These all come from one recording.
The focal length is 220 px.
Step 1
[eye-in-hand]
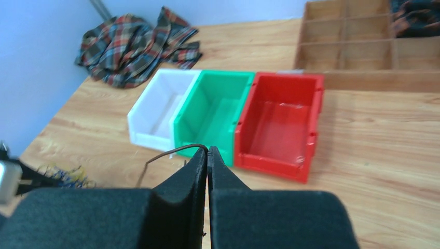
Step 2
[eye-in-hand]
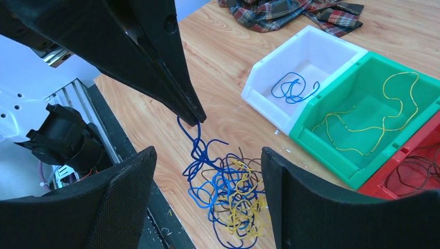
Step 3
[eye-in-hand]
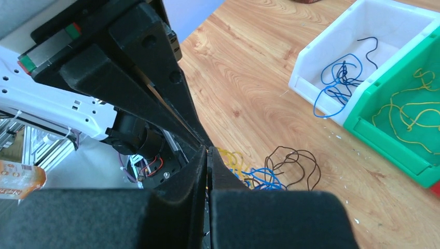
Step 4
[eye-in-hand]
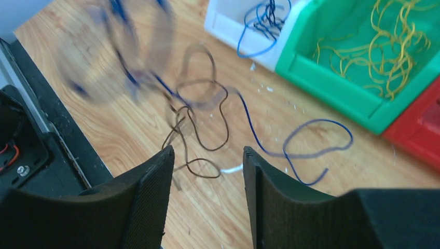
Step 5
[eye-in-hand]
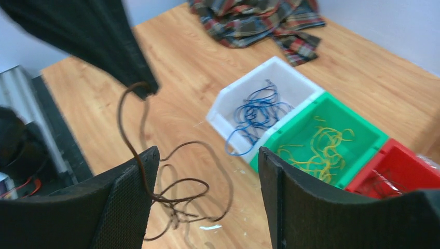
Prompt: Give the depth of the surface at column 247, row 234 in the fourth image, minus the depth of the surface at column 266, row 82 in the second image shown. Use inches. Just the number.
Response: -8.6

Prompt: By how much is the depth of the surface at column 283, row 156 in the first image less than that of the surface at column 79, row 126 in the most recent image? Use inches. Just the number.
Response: 2.6

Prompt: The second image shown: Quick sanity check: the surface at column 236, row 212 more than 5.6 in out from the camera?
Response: Yes.

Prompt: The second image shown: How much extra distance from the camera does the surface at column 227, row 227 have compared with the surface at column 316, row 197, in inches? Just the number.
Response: 10.5

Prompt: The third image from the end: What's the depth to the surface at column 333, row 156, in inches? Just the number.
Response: 13.9

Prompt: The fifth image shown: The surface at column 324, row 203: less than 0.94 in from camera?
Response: No.

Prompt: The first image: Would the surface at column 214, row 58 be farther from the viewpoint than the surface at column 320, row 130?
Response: Yes.

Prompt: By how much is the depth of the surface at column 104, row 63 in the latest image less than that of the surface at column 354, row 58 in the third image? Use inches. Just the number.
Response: 11.0

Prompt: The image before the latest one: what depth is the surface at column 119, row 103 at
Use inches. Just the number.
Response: 12.7

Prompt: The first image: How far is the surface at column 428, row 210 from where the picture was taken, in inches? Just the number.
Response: 11.6

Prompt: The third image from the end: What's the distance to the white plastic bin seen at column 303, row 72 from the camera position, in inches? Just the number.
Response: 15.4

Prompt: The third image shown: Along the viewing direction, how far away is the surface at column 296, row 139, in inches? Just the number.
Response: 15.4

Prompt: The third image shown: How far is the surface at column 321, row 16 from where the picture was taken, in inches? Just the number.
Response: 18.8

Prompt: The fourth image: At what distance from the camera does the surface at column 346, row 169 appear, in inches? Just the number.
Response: 8.7

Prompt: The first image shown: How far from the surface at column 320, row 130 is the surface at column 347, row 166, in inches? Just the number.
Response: 3.1

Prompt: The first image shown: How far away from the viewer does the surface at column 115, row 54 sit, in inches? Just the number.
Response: 27.1

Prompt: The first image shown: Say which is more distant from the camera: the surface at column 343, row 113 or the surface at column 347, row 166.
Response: surface at column 343, row 113

